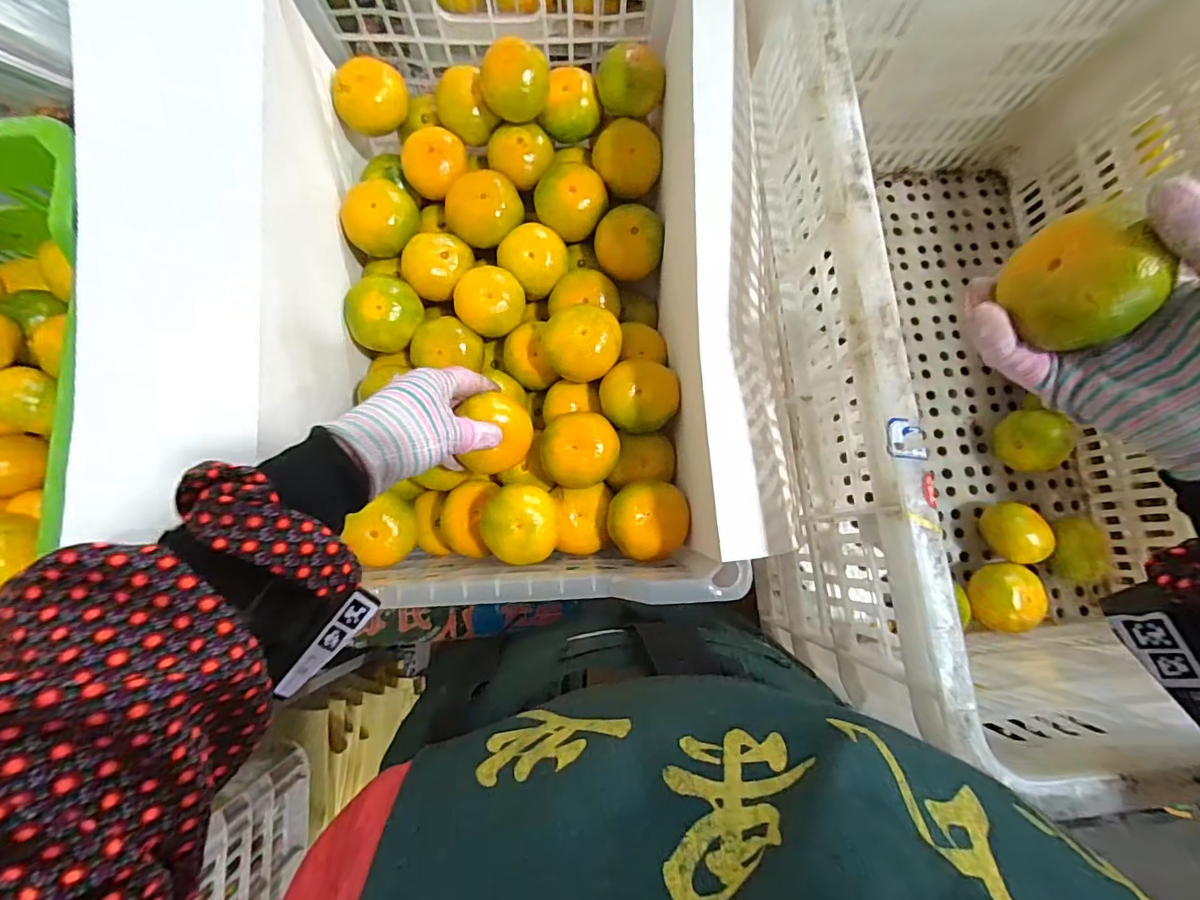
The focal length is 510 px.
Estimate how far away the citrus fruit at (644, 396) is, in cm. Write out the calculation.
Endpoints: (598, 395), (680, 395)
True size ≈ 7.3 cm
Size in the image = 680 − 598 = 82 px
Distance = focal length × true size ÷ size in the image = 510 × 7.3 ÷ 82 = 45.4 cm
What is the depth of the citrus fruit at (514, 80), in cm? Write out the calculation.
Endpoints: (514, 37), (514, 123)
True size ≈ 8.0 cm
Size in the image = 123 − 37 = 86 px
Distance = focal length × true size ÷ size in the image = 510 × 8.0 ÷ 86 = 47.4 cm
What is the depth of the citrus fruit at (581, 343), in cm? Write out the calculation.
Endpoints: (540, 343), (622, 343)
True size ≈ 7.3 cm
Size in the image = 622 − 540 = 82 px
Distance = focal length × true size ÷ size in the image = 510 × 7.3 ÷ 82 = 45.4 cm
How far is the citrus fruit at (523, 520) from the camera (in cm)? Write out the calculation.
Endpoints: (518, 484), (518, 566)
True size ≈ 6.8 cm
Size in the image = 566 − 484 = 82 px
Distance = focal length × true size ÷ size in the image = 510 × 6.8 ÷ 82 = 42.3 cm
